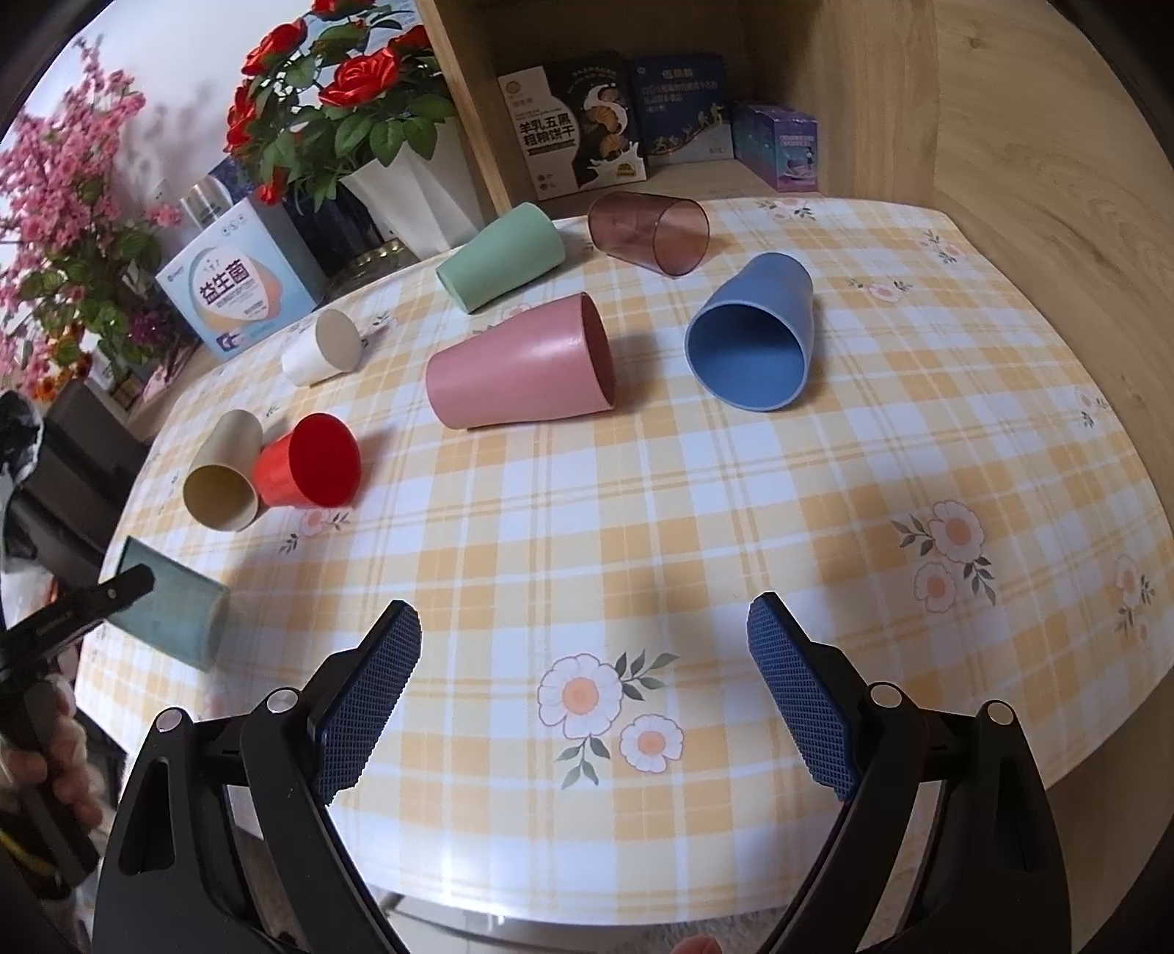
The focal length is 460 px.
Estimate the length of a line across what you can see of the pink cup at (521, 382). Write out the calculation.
Physical size ≈ 6.1 cm
Edges: (506, 319), (530, 420)
Size in the image = √((530 - 506)² + (420 - 319)²) = 104 px
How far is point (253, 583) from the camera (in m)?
0.27
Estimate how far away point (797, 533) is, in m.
0.20
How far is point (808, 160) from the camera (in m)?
0.43
